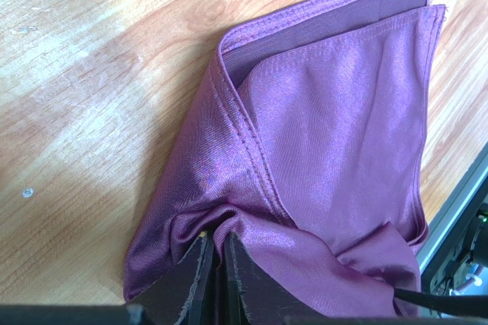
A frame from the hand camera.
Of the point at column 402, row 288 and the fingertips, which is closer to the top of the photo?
the fingertips
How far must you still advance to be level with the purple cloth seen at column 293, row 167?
4.5 centimeters
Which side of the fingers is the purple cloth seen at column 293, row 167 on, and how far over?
right by 3.7 centimeters
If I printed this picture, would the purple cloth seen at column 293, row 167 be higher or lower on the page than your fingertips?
higher
